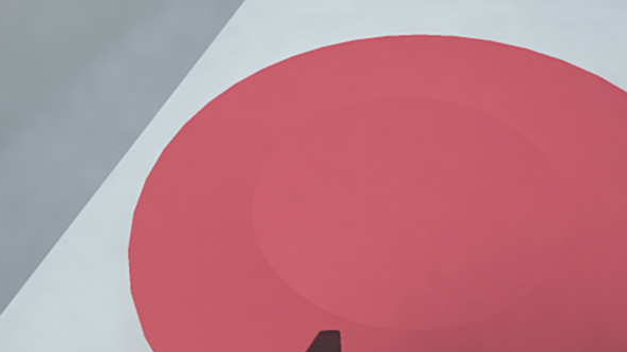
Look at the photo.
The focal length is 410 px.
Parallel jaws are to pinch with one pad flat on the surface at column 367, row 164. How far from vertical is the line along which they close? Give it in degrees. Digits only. 0
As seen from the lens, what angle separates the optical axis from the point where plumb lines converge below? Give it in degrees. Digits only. 45
